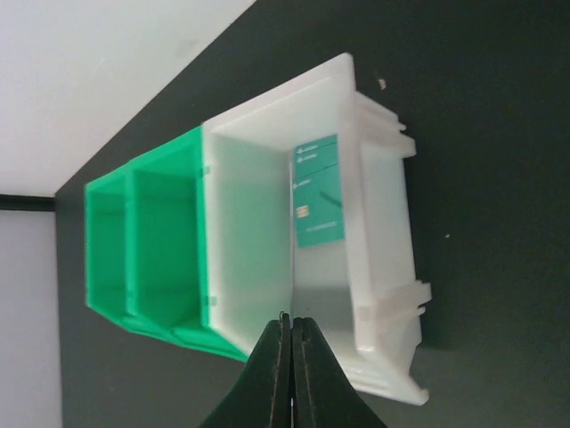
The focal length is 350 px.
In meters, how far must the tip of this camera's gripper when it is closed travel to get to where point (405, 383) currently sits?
0.109

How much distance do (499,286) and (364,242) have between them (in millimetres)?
92

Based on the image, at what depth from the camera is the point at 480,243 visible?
0.197m

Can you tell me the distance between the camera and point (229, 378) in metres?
0.345

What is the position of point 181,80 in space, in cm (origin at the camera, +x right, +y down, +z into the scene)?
(-12.5, -16.8, 43.5)

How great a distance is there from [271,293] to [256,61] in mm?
219

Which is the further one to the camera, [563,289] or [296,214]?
[296,214]

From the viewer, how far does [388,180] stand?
0.199 meters

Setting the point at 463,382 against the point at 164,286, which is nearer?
the point at 463,382

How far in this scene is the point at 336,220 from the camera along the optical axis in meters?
0.255

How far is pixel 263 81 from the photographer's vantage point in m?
0.324

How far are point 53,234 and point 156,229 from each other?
0.658m

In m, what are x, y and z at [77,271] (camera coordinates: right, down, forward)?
(-0.392, 0.108, 0.666)

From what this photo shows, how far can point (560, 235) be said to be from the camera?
0.173m

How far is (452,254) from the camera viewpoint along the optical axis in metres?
0.206

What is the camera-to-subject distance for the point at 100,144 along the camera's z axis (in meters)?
0.620

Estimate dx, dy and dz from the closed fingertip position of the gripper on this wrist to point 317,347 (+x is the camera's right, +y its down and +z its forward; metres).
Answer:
(0.005, -0.005, -0.021)

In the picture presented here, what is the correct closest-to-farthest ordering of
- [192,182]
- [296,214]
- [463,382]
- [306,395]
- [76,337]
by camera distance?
1. [306,395]
2. [463,382]
3. [296,214]
4. [192,182]
5. [76,337]

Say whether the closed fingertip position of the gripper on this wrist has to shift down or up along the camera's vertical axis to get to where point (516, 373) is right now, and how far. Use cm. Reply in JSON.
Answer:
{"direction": "down", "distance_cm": 5.0}

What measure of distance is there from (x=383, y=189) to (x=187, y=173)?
0.707ft

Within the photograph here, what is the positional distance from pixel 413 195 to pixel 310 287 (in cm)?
10.4

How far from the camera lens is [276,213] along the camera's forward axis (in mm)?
276

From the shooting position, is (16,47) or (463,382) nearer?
(463,382)

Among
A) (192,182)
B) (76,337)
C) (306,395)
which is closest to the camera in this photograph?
(306,395)

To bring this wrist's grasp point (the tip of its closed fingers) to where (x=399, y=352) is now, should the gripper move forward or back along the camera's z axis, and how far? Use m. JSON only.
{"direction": "forward", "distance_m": 0.083}

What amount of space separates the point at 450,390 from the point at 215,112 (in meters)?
0.321

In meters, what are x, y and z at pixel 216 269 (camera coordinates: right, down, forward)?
(-0.043, 0.036, 0.232)
